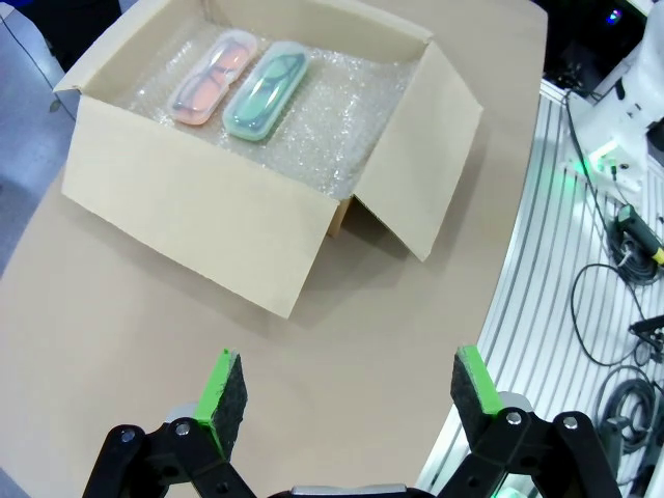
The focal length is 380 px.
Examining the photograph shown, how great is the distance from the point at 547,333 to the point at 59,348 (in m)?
0.73

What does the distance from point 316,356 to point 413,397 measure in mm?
116

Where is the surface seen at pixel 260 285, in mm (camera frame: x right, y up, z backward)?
(-70, -31, -365)

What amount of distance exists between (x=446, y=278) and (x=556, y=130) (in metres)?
0.55

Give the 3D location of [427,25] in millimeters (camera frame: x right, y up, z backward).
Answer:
(165, 393, -547)

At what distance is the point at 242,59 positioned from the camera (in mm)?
458

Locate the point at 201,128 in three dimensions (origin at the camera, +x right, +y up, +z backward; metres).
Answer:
(-0.166, 0.162, -0.443)

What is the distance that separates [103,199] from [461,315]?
437mm

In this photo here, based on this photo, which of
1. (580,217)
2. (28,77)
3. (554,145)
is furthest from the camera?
(28,77)

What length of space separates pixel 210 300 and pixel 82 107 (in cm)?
28.0

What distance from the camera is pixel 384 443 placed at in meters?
0.37

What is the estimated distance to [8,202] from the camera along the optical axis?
129.5 centimetres

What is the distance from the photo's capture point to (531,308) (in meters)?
0.58

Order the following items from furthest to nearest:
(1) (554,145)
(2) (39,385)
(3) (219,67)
(1) (554,145) > (3) (219,67) > (2) (39,385)

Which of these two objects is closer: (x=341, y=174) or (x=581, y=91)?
(x=341, y=174)

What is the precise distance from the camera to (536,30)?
587 mm

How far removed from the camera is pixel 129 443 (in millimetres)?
83

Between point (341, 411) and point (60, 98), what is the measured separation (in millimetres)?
2098

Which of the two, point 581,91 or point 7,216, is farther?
point 581,91

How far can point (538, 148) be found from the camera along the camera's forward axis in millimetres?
682

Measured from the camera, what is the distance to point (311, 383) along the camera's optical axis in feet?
1.25

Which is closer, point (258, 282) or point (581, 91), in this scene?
point (258, 282)

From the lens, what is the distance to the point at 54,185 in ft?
1.36
